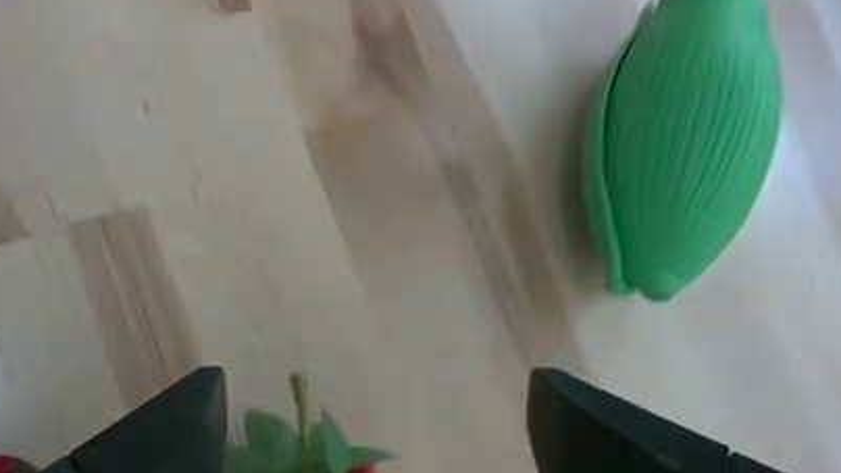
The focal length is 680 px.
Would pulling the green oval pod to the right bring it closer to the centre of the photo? No.
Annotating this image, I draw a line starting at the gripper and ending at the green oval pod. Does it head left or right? Right.
